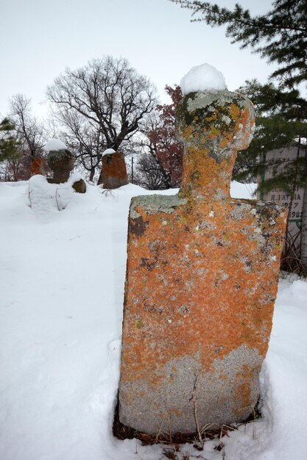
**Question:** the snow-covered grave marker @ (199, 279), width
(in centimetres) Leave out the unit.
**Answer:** 47.2

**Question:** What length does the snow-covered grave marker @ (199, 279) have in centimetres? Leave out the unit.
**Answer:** 115.0

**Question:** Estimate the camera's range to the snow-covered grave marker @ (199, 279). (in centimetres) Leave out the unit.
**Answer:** 91.8

